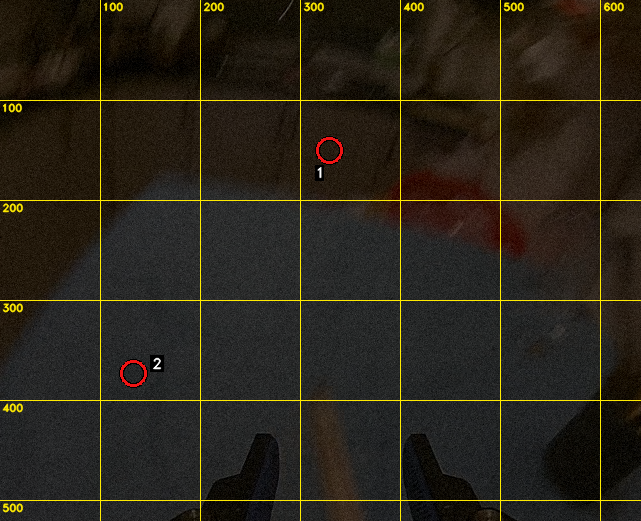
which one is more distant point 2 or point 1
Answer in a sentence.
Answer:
Point 1 is the farther one.
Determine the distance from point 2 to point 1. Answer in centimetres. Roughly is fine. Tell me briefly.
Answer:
~133 cm
